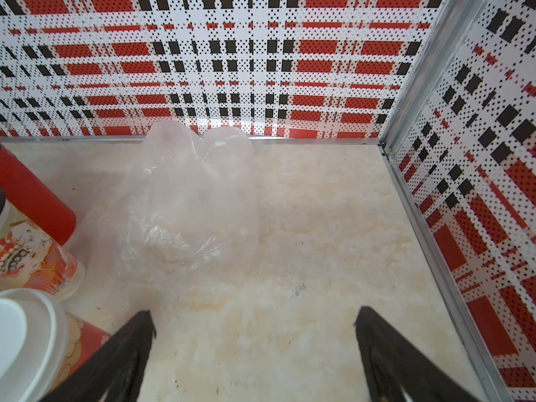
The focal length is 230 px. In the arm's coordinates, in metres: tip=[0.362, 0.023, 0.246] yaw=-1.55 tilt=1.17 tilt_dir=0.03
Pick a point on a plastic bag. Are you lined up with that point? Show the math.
Plastic bag: at (186, 223)
Where the gripper would land if it went straight down: (252, 378)
Gap right in the picture ≈ -0.120 m
Gap up in the picture ≈ 0.206 m
Picture right, in the arm's axes = (cos(yaw), sin(yaw)) = (cos(-1.55), sin(-1.55)) = (0.021, -1.000)
Picture up, in the arm's axes = (-sin(yaw), cos(yaw)) = (1.000, 0.021)
Move = gap right · picture right + gap up · picture up = -0.120 · (0.021, -1.000) + 0.206 · (1.000, 0.021) = (0.203, 0.124) m
Goal = tip + move = (0.362, 0.023) + (0.203, 0.124) = (0.565, 0.147) m
Length of the move = √(0.203² + 0.124²) = 0.238 m
Lined up (within 0.02 m)? 0.238 ≥ 0.02, so no
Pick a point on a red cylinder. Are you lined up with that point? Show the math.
Red cylinder: at (31, 197)
Where the gripper would land if it went straight down: (252, 378)
Gap right in the picture ≈ -0.321 m
Gap up in the picture ≈ 0.187 m
Picture right, in the arm's axes = (cos(yaw), sin(yaw)) = (cos(-1.55), sin(-1.55)) = (0.021, -1.000)
Picture up, in the arm's axes = (-sin(yaw), cos(yaw)) = (1.000, 0.021)
Move = gap right · picture right + gap up · picture up = -0.321 · (0.021, -1.000) + 0.187 · (1.000, 0.021) = (0.180, 0.325) m
Goal = tip + move = (0.362, 0.023) + (0.180, 0.325) = (0.542, 0.348) m
Length of the move = √(0.180² + 0.325²) = 0.372 m
Lined up (within 0.02 m)? 0.372 ≥ 0.02, so no
